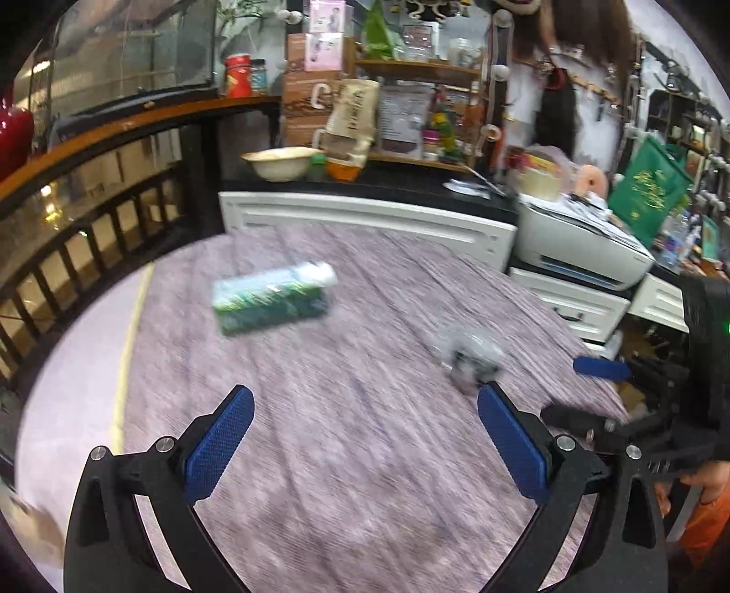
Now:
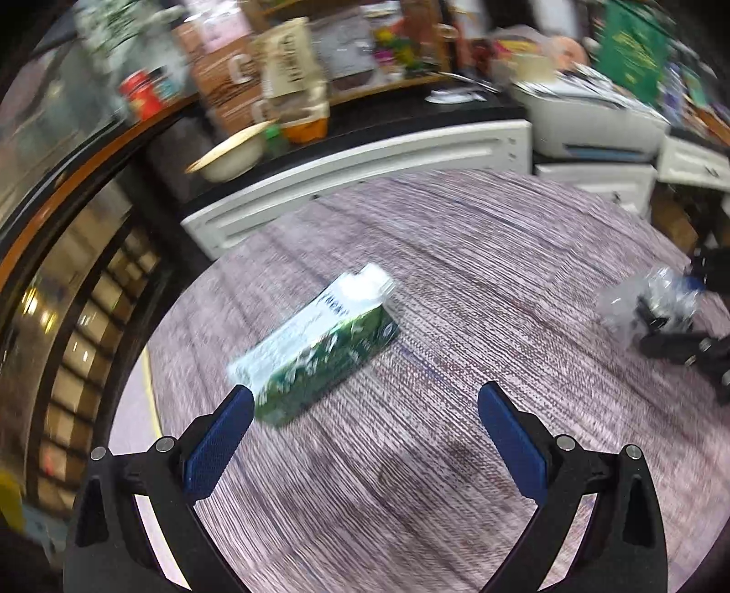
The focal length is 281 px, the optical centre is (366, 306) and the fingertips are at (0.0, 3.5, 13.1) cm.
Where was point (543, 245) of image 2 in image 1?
[455, 304]
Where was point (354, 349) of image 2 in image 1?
[294, 305]
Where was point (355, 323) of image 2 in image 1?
[301, 288]
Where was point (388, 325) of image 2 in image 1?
[319, 301]
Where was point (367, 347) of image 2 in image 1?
[302, 309]
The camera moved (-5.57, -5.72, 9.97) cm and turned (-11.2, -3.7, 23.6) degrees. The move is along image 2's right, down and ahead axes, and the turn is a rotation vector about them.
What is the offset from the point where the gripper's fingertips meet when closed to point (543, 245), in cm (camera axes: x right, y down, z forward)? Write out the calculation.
Same point in image 1: (455, 304)
Lens distortion: too large to triangulate
Depth ≈ 21.6 cm
Right of the camera ≈ 16.2 cm
Down from the camera ≈ -5.6 cm
From the fingertips = (right, down, depth) − fingertips = (16.2, -5.6, 21.6) − (0.0, 3.5, 13.1) = (16.2, -9.1, 8.5) cm
Between the fingers? no
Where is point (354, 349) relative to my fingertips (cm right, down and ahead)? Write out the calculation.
Same point in image 1: (294, 305)
Lens distortion: small
Corrected for the turn = (294, 305) rotated by (11.2, 3.7, -23.6) degrees = (306, 277)
Parallax in y = 277 − 349 = -72 px
Pixels from centre = 277 − 306 = -29 px
Depth = (focal length × move down − pixels from centre × move ahead) / parallax = (281 × (-5.72) − (-29) × 9.97) / (-72) = (-1607.32 − (-289.13)) / (-72) = -1318.19 / (-72) = 18.3 cm
Right of the camera = (x − centre x) × depth / focal length = (354 − 366) × 18.3 / 281 = -0.8 cm
Down from the camera = (y − centre y) × depth / focal length = (349 − 306) × 18.3 / 281 = 2.8 cm
From the fingertips = (right, down, depth) − fingertips = (-0.8, 2.8, 18.3) − (0.0, 3.5, 13.1) = (-0.8, -0.7, 5.2) cm
Between the fingers? no
